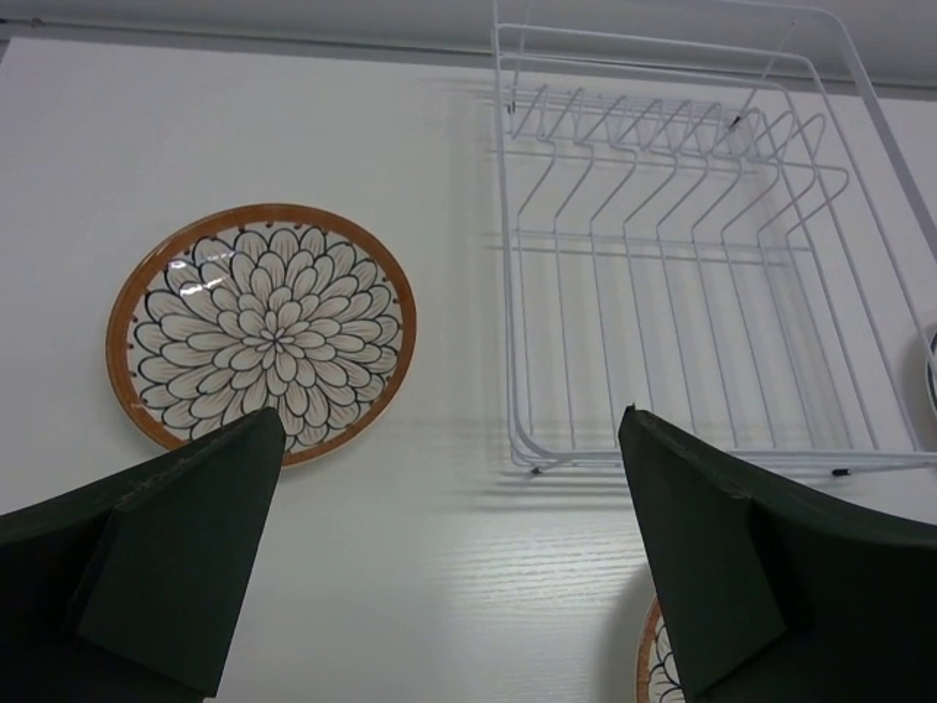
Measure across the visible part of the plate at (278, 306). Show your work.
Physical size ~ 20.3 cm
Edges: (113, 310), (412, 350)
Size in the image = sqrt((412 - 113)**2 + (350 - 310)**2) = 302 px
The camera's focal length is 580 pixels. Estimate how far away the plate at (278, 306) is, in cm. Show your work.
Distance from the camera = focal length * physical size / size in the image = 580 * 20.3 / 302 = 39.0 cm
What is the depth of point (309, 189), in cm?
49.0
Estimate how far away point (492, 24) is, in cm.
54.7
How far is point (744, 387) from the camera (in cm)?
45.4
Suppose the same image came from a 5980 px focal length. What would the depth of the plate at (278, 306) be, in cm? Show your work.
Distance from the camera = focal length * physical size / size in the image = 5980 * 20.3 / 302 = 402.0 cm
